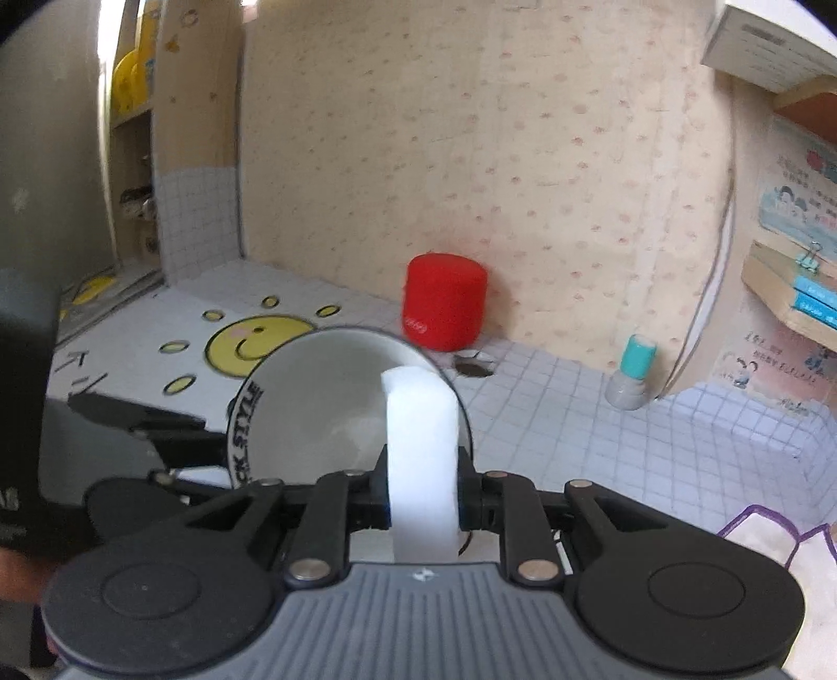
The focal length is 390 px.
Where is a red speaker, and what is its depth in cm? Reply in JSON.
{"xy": [445, 286], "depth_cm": 34.3}
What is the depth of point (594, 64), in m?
0.23
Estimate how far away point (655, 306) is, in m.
0.31
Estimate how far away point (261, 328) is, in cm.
38.3
